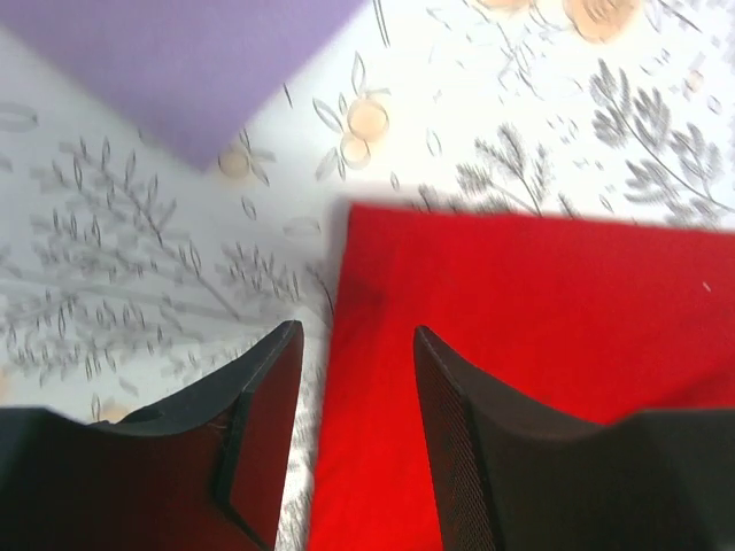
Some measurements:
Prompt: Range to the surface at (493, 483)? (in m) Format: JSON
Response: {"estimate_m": 0.064}

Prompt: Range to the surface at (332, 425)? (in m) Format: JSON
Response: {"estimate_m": 0.182}

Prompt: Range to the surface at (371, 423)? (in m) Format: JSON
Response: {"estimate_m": 0.187}

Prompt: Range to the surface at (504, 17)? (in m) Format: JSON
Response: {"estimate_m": 0.137}

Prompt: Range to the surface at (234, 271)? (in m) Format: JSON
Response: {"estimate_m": 0.144}

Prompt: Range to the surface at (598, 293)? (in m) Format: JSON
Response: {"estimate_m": 0.198}

